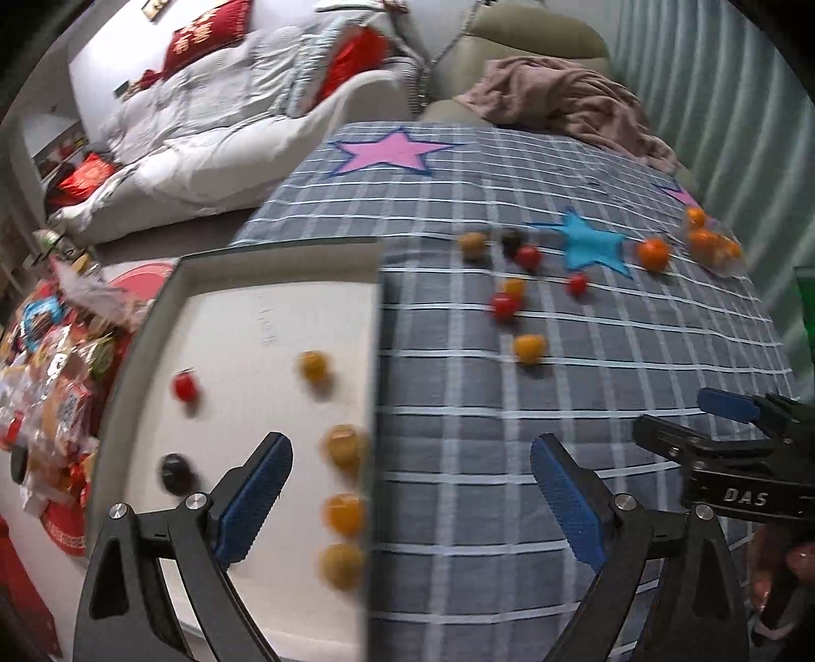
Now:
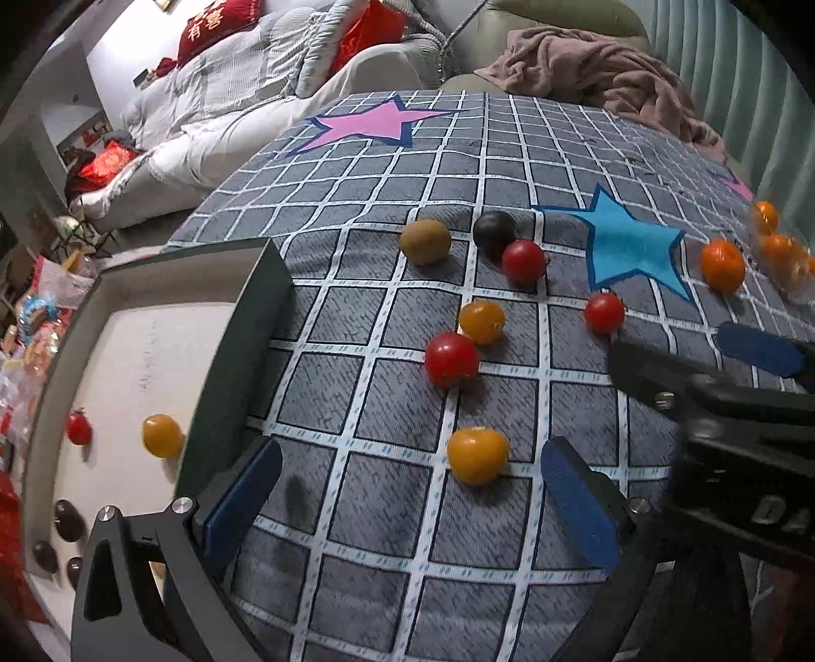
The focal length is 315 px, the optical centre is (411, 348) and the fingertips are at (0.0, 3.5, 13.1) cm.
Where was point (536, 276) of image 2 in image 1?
[536, 266]
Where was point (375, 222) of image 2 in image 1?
[430, 232]
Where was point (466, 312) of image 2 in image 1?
[506, 284]
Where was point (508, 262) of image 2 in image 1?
[520, 258]
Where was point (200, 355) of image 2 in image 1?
[326, 316]
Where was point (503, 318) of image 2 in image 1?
[524, 288]
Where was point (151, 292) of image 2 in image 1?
[242, 276]
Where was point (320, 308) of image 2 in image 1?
[410, 284]
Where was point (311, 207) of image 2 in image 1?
[374, 219]
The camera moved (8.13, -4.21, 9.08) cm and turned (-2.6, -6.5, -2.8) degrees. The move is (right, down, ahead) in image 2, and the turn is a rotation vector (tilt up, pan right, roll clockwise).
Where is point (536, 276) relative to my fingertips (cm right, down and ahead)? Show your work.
Match in image 1: (536, 266)
Lens distortion: too large to triangulate
Depth ≈ 14.9 cm
Right of the camera ≈ 6.4 cm
Down from the camera ≈ -3.7 cm
From the fingertips = (right, down, depth) - fingertips = (6.4, -3.7, 14.9) - (0.0, 3.5, 13.1) = (6.4, -7.2, 1.8) cm
Would the fingertips close on that exact spot? no
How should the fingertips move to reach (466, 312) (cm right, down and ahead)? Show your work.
Match in image 1: (506, 284)
Lens distortion: too large to triangulate
Depth ≈ 13.5 cm
Right of the camera = (x - centre x) * depth / focal length = (466 - 411) * 13.5 / 315 = 2.4 cm
Down from the camera = (y - centre y) * depth / focal length = (312 - 348) * 13.5 / 315 = -1.5 cm
From the fingertips = (right, down, depth) - fingertips = (2.4, -1.5, 13.5) - (0.0, 3.5, 13.1) = (2.4, -5.0, 0.4) cm
Would the fingertips close on that exact spot? no
